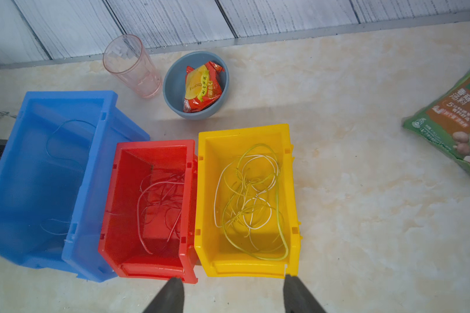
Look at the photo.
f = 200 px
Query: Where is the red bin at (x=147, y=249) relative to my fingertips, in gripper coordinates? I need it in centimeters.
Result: 14.1 cm to the left, 16.0 cm down and 16.4 cm forward
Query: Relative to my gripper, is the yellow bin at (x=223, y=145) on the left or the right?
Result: left
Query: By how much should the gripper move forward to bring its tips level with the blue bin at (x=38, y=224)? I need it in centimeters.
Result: 17.3 cm
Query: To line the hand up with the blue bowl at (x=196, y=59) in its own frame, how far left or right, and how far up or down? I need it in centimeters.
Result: 7.1 cm to the left and 9.4 cm up
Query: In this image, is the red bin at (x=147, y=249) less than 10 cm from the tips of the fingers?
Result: no
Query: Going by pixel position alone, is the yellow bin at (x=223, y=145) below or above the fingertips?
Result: above
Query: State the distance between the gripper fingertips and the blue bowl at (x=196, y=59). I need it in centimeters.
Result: 35.1 cm
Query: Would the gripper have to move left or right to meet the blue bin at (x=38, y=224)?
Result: left
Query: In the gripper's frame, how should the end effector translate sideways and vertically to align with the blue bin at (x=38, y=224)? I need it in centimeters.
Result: 30.9 cm to the left and 12.2 cm down
